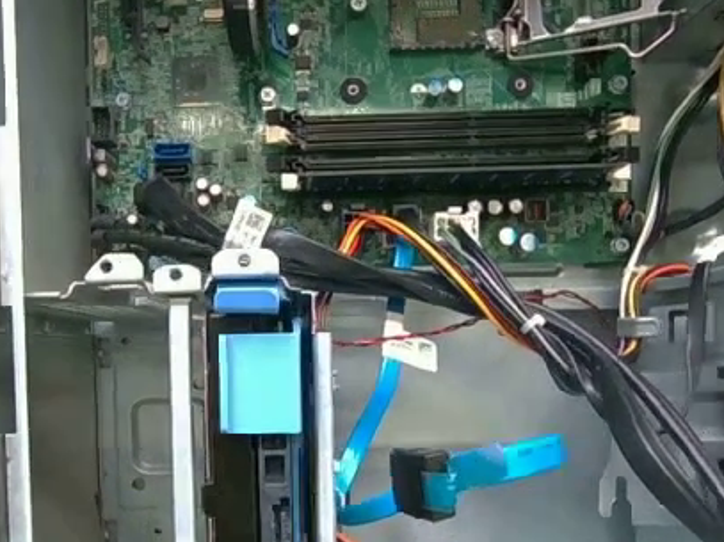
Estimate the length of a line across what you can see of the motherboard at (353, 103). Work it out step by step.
Real size ≈ 24.2 cm
Opposite edges: (91, 103), (630, 103)
Size in the image = 630 - 91 = 539 px
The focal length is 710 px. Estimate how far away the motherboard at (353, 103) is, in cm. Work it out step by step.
Depth = focal length × real size / size in the image = 710 × 24.2 / 539 = 31.9 cm
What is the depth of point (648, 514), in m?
0.28
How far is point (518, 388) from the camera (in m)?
0.34
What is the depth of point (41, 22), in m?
0.26
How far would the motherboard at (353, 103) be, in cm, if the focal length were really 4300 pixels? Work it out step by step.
Depth = focal length × real size / size in the image = 4300 × 24.2 / 539 = 193.1 cm
